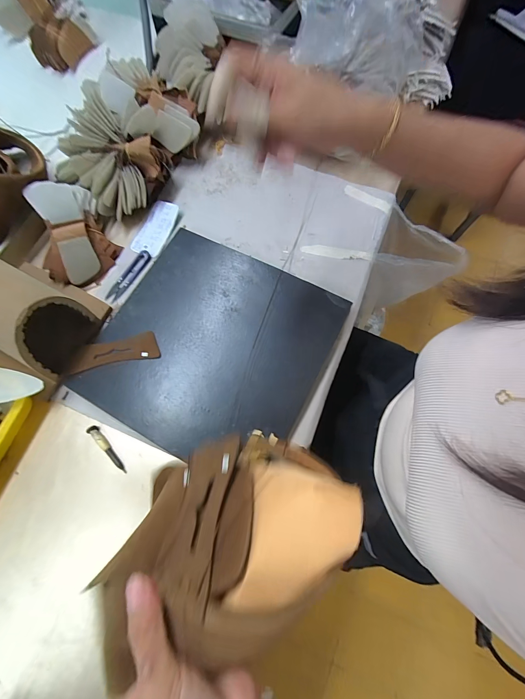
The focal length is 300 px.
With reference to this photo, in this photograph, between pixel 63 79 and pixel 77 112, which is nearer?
pixel 77 112

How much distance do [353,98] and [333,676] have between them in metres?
1.359

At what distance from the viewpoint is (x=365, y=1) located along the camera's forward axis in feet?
1.592

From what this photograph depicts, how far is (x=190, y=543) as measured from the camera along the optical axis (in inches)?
8.44

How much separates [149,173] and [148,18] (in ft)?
1.011

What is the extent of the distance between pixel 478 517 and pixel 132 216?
59.0cm

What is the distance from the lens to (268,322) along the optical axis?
0.442 metres

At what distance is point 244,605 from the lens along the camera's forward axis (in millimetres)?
190

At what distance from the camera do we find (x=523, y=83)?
76.4 centimetres

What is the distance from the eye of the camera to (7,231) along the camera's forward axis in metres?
0.478

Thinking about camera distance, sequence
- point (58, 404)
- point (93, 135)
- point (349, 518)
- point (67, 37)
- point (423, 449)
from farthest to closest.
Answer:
1. point (67, 37)
2. point (93, 135)
3. point (58, 404)
4. point (423, 449)
5. point (349, 518)

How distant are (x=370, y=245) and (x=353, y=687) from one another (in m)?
1.232

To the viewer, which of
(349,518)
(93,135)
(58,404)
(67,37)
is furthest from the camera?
(67,37)

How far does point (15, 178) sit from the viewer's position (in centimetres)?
43.6

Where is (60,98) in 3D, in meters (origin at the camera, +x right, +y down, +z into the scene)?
(-0.402, -0.501, 0.602)

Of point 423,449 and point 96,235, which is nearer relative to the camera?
point 423,449

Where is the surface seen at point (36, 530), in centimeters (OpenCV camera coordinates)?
(-29.5, 23.6, 39.5)

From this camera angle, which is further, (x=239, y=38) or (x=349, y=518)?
(x=239, y=38)

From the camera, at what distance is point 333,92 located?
0.257 metres

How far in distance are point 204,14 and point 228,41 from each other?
50 millimetres

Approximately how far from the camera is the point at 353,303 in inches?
17.72

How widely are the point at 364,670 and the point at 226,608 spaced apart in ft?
3.770

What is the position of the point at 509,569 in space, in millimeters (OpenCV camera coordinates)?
(143, 127, 175)
